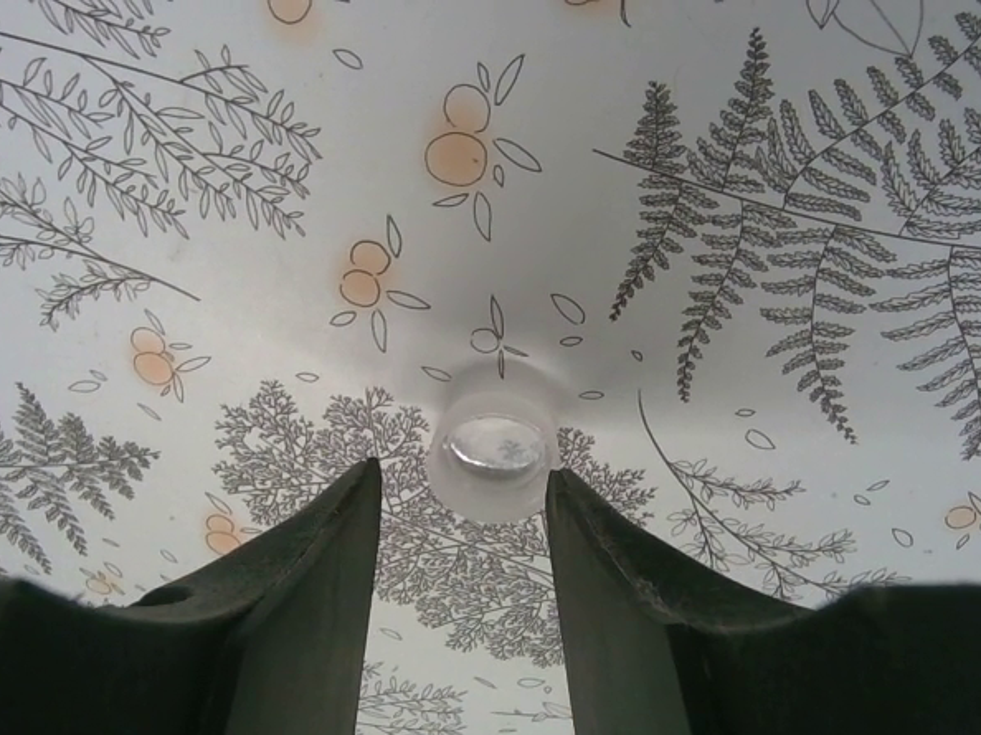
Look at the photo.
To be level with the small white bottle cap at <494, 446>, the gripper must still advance 1.4 centimeters.
